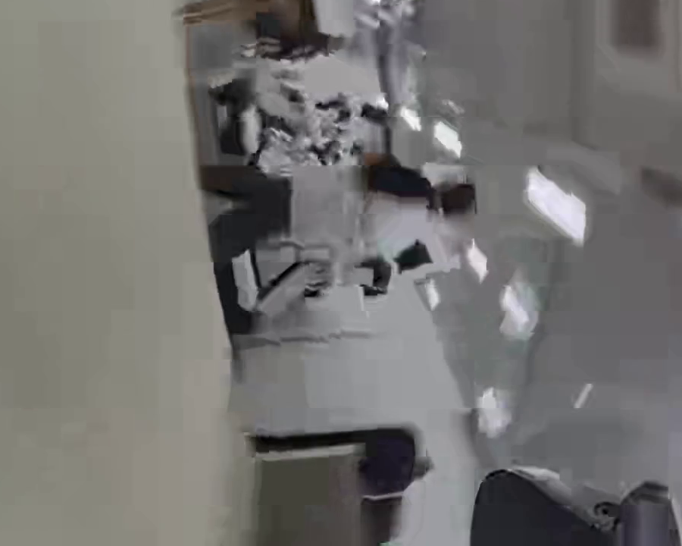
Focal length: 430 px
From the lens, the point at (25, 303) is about 0.277 meters away.
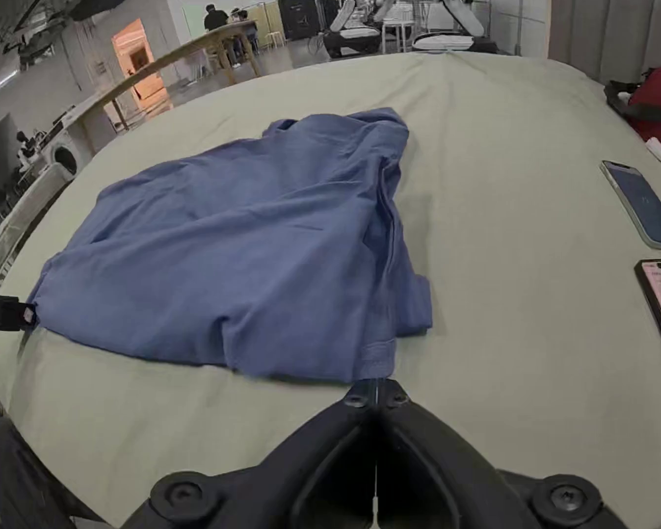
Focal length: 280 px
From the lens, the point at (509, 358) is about 0.137 meters away.
